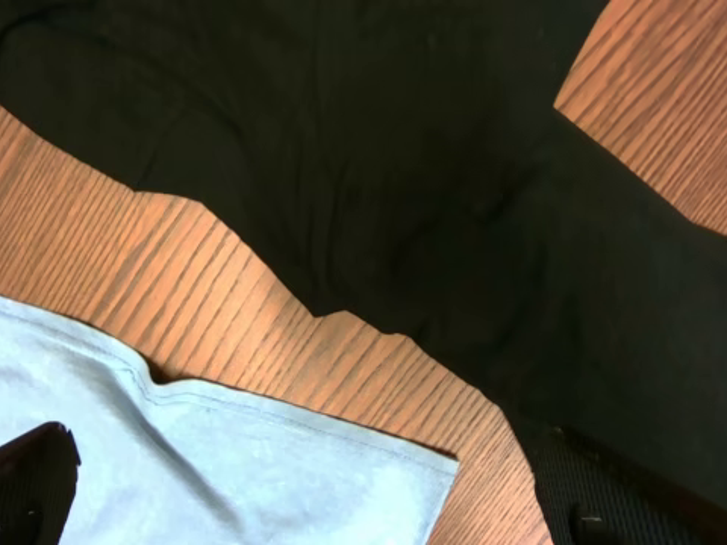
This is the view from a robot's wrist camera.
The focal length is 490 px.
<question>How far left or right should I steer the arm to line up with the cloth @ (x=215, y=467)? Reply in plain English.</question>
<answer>The lateral offset of the cloth @ (x=215, y=467) from the gripper fingertips is 53 mm to the left.</answer>
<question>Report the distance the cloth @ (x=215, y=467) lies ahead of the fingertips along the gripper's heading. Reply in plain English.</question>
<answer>Along the tool axis, the cloth @ (x=215, y=467) sits beyond the tool tip by 142 mm.</answer>
